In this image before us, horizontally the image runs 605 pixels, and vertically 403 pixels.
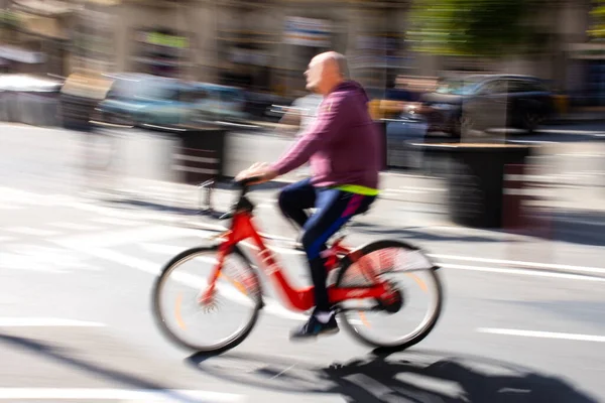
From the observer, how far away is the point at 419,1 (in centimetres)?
1044

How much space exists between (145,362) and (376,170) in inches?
65.1

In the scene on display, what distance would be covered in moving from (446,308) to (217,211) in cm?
489

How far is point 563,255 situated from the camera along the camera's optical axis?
27.9 ft

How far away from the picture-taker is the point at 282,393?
4609mm

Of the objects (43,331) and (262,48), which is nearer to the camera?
(43,331)

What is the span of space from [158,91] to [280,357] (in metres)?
19.3

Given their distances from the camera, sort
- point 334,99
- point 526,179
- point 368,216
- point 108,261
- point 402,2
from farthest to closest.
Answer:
point 402,2 > point 368,216 > point 526,179 > point 108,261 > point 334,99

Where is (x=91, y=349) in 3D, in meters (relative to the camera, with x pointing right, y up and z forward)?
(-1.21, -0.85, 5.27)

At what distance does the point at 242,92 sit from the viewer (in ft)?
95.4

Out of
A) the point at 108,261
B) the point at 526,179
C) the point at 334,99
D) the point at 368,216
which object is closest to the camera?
the point at 334,99

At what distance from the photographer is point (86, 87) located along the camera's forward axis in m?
20.9

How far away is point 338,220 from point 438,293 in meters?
0.80

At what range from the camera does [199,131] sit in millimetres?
12516

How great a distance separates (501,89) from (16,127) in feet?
48.4

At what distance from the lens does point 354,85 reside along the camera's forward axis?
4.95 m

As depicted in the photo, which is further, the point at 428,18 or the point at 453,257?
the point at 428,18

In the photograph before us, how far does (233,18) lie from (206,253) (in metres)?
33.4

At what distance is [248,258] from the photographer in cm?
516

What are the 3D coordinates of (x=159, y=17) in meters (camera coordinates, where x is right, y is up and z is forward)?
(-6.08, 7.84, 39.09)

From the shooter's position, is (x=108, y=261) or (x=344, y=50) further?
(x=344, y=50)

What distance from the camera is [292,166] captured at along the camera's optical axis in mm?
4852

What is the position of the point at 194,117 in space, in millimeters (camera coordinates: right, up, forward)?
(-2694, 2093, 22812)
